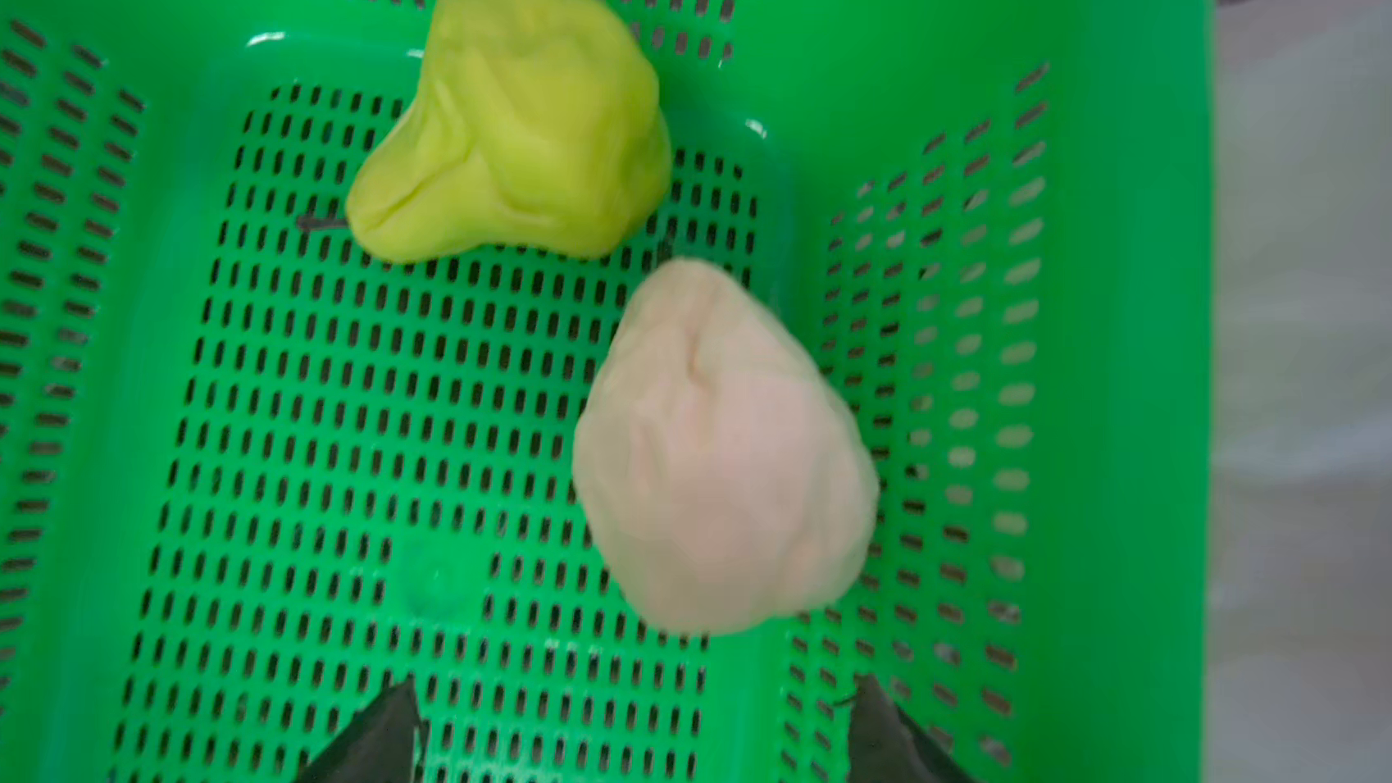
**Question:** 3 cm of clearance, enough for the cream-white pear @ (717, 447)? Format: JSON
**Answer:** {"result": false}

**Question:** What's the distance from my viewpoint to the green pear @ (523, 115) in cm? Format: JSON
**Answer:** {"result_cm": 12.6}

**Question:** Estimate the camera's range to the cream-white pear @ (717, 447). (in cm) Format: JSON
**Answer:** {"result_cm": 11.5}

